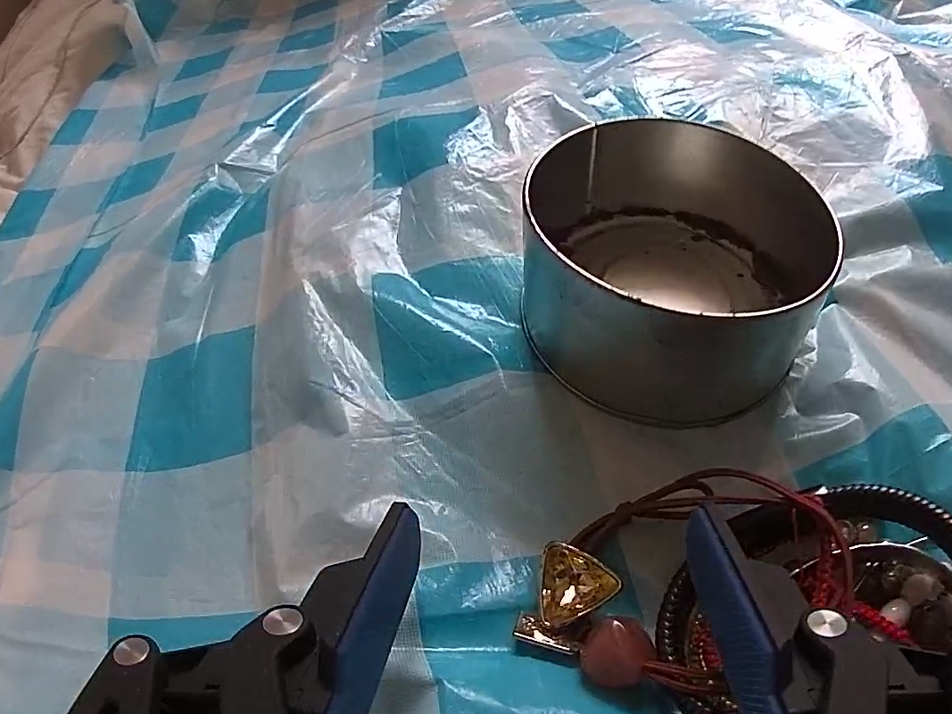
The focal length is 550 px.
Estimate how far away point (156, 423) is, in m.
0.169
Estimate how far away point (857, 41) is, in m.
0.272
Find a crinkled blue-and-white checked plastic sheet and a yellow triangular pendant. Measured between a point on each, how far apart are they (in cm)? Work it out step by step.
Crinkled blue-and-white checked plastic sheet: pixel (238, 323), depth ≈ 19.4 cm
Yellow triangular pendant: pixel (575, 585), depth ≈ 12.7 cm
Gap across the image ≈ 14.8 cm
Depth gap = 19.4 − 12.7 = 6.7 cm
Total distance = √(gap across the image² + depth gap²) = √(14.8² + 6.7²) = 16.2 cm
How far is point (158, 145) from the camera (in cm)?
31.4
